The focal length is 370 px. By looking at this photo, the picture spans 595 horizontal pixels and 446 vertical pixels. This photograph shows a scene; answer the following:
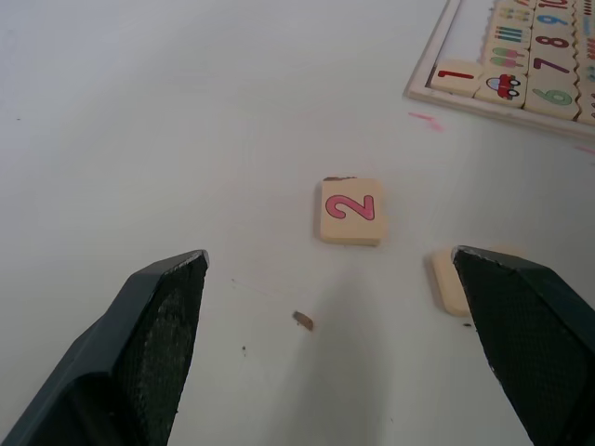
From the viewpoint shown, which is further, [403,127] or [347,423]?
[403,127]

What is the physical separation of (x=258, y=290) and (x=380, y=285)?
46 millimetres

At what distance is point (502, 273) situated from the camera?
0.261ft

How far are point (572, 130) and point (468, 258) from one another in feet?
0.514

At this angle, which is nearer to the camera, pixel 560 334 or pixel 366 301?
pixel 560 334

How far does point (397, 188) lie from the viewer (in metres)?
0.173

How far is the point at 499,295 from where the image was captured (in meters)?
0.081

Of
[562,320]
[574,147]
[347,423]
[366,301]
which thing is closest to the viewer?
[562,320]

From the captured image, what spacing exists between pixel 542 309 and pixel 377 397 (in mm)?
65

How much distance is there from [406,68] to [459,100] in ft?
0.153

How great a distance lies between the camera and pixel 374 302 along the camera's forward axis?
0.136 m

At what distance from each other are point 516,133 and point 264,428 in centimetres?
19.3

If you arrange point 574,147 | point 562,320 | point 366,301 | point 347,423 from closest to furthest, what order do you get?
point 562,320, point 347,423, point 366,301, point 574,147

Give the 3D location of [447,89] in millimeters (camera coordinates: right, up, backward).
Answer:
(89, 79, -218)

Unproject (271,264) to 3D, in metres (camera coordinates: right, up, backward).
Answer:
(-0.011, -0.017, -0.146)

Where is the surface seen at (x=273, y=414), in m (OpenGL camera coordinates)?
(-0.008, -0.059, -0.111)

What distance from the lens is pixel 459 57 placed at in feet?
0.800

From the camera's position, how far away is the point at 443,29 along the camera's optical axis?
0.273m

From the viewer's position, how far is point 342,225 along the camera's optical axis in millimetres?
154

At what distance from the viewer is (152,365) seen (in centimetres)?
6.5

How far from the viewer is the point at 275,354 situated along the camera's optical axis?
4.84 inches

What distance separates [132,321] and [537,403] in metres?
0.076

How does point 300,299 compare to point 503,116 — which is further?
point 503,116
